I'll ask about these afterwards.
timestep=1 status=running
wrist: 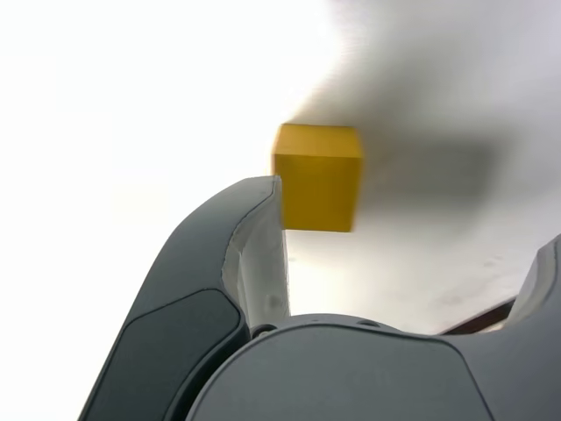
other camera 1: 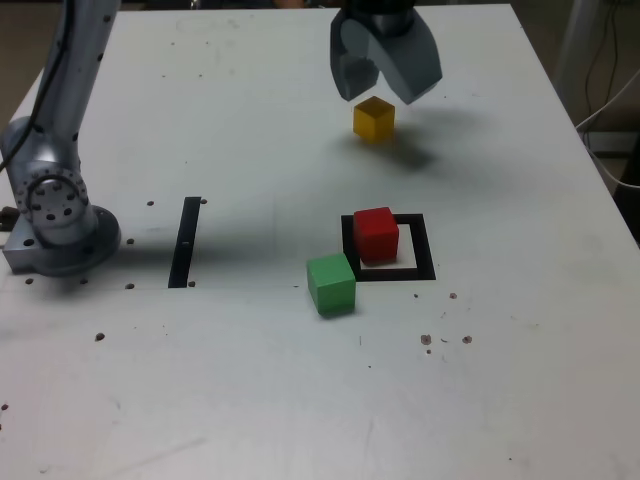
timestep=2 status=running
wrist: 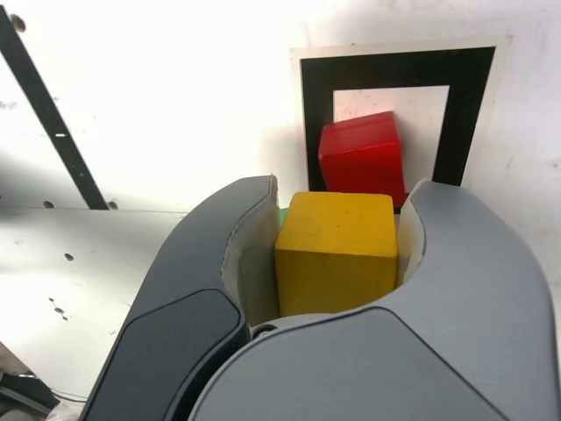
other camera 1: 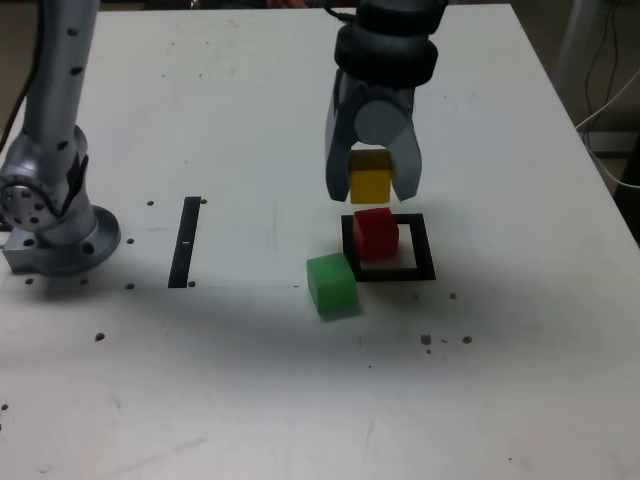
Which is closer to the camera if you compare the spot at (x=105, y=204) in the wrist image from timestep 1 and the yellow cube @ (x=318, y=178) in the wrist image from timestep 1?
yellow cube @ (x=318, y=178) in the wrist image from timestep 1
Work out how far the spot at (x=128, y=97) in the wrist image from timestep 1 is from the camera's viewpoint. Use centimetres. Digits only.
18.0
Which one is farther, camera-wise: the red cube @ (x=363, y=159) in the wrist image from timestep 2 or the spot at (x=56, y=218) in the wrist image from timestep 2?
spot at (x=56, y=218) in the wrist image from timestep 2
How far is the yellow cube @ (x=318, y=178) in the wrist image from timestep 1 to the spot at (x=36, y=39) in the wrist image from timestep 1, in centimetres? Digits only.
15.5
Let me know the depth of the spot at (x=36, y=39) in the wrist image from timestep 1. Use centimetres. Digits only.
16.7
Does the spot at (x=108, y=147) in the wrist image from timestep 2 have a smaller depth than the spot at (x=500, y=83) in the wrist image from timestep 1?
No.
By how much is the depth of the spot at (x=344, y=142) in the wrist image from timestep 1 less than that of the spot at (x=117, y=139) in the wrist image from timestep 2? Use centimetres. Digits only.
7.8
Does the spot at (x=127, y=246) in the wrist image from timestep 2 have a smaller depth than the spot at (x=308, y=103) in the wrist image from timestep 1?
No.
